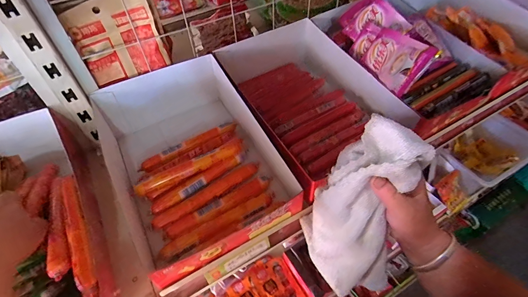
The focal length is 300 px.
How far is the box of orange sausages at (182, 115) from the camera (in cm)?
41.9
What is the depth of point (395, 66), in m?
0.445
